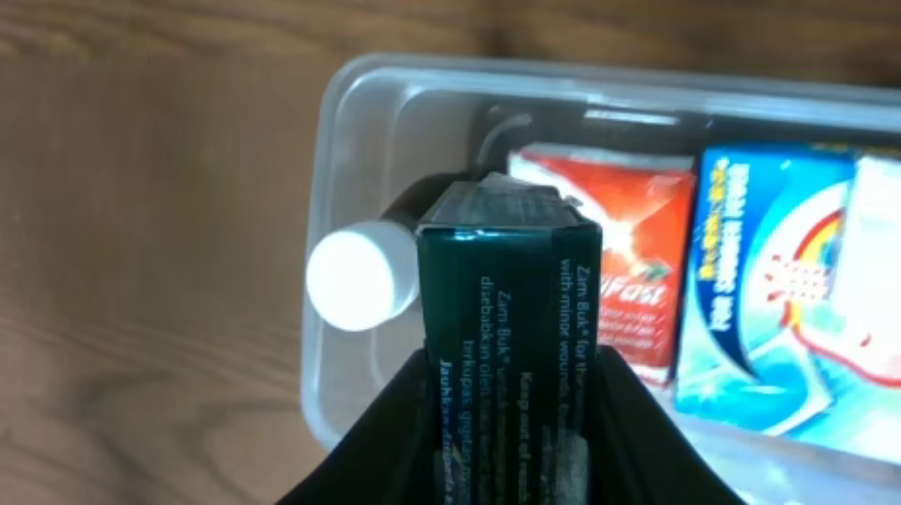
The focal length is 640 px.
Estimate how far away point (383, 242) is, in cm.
18.3
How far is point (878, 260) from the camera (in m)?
0.199
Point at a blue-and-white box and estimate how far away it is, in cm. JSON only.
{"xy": [765, 285], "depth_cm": 22.4}
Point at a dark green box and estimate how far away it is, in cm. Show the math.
Location: (504, 312)
Endpoints: (424, 346), (593, 346)
Apparent span = 593 - 424 = 169 px
Actual span ≈ 2.0 cm
Depth = focal length · actual span / apparent span = 640 · 2.0 / 169 = 7.6 cm
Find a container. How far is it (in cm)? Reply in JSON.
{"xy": [478, 80], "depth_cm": 20.9}
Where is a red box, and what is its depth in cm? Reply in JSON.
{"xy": [632, 256], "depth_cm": 23.4}
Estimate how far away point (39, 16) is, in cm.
37.7
